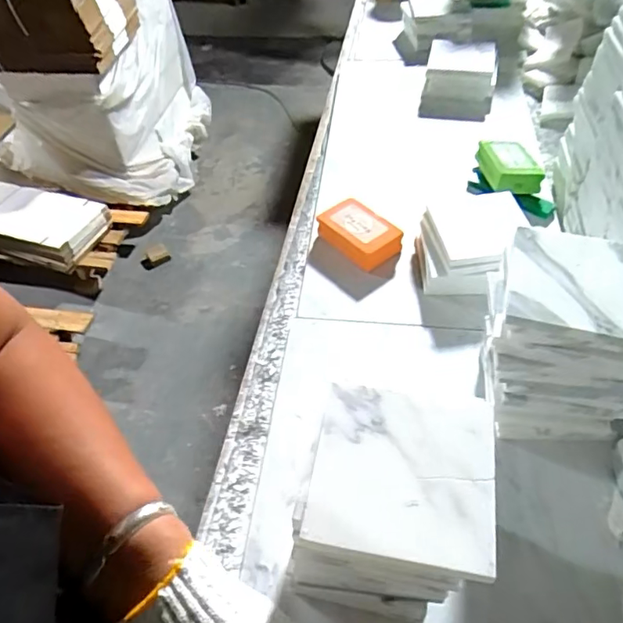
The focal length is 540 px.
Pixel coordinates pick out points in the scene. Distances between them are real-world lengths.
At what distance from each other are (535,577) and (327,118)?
0.649 metres

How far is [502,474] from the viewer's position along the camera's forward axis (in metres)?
0.456

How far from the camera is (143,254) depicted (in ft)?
5.206

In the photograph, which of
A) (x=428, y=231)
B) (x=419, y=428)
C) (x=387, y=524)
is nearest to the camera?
(x=387, y=524)

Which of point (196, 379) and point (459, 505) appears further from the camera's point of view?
point (196, 379)

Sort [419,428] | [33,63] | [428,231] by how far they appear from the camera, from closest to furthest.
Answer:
1. [419,428]
2. [428,231]
3. [33,63]

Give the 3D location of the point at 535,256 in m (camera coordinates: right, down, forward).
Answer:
(0.172, -0.042, 0.415)

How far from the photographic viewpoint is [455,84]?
2.448 feet

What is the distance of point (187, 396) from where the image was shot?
1367 mm

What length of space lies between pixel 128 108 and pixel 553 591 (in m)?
1.398

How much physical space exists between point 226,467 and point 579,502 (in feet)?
0.986

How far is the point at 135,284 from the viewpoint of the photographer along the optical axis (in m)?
1.566

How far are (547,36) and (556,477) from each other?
701mm

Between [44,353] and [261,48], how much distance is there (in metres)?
1.639

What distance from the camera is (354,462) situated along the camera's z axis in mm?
308

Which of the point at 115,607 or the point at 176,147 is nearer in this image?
the point at 115,607

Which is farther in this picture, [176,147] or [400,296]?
[176,147]

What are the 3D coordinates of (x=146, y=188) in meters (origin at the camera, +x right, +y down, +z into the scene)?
(-0.475, -0.356, 1.557)

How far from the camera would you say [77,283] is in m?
1.492

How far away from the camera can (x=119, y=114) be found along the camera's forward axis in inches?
53.94

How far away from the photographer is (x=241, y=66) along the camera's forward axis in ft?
5.659

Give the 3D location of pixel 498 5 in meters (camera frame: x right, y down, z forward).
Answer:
(0.303, -0.496, 0.874)

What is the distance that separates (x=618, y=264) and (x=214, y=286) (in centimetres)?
126.7
